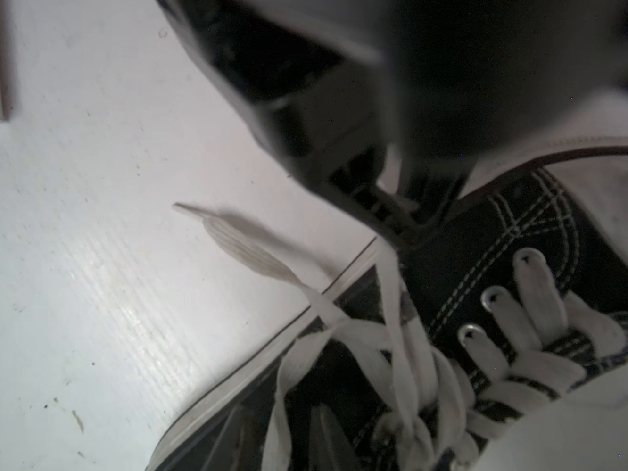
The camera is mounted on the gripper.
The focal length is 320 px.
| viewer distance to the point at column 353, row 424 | 11.8 centimeters |
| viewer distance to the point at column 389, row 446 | 11.0 centimeters |
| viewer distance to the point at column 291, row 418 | 11.9 centimeters |
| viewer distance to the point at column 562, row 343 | 12.0 centimeters |
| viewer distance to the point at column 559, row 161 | 14.1 centimeters |
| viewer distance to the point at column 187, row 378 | 13.8 centimeters |
